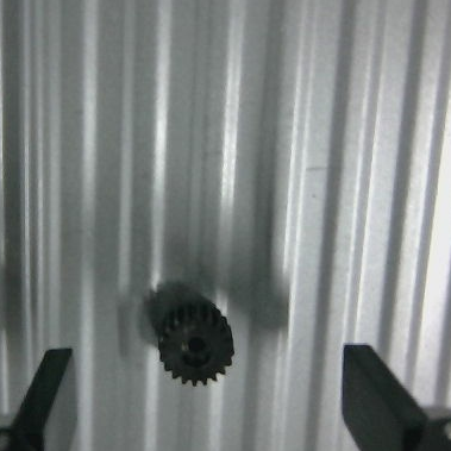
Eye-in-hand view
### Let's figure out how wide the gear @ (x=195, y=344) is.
0.022 m

